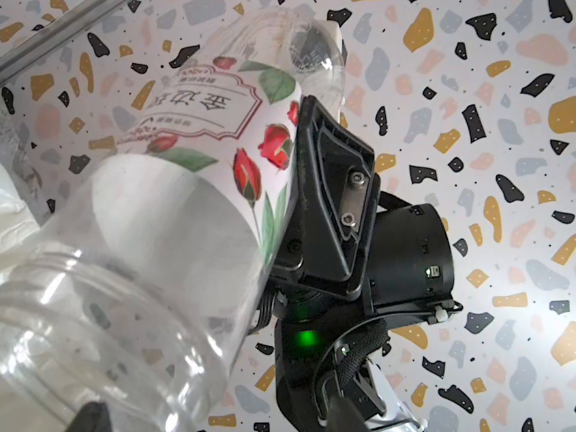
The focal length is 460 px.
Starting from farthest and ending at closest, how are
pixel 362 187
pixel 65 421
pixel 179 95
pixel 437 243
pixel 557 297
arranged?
pixel 557 297 > pixel 437 243 > pixel 362 187 > pixel 179 95 > pixel 65 421

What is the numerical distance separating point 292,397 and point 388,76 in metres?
0.538

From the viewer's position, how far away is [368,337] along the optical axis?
30.9 centimetres

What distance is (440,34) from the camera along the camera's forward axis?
71.1 cm

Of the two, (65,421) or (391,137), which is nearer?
(65,421)

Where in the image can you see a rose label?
(176, 232)

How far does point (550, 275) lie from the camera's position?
0.765 m

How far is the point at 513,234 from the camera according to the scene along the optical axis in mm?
759

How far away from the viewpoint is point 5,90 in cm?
73.3

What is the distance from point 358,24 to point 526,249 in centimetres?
40.7

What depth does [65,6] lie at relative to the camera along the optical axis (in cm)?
67.1

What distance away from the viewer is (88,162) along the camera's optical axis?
0.750 meters

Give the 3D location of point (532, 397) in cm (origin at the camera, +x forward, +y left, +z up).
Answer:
(79.2, -36.0, -25.1)

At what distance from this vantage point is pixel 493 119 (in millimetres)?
733

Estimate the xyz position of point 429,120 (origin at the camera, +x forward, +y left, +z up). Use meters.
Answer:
(0.735, -0.212, 0.141)

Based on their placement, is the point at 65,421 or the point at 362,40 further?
the point at 362,40

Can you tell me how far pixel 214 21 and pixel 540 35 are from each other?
1.595 feet

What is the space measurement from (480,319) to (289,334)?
21.76 inches
